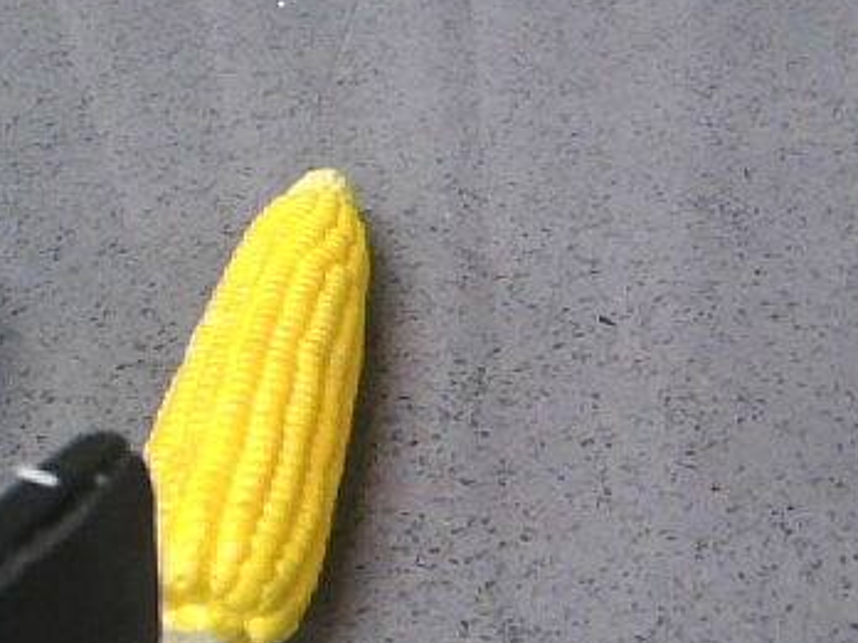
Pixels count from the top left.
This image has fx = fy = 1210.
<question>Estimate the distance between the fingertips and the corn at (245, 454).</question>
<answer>19.8 centimetres away.</answer>
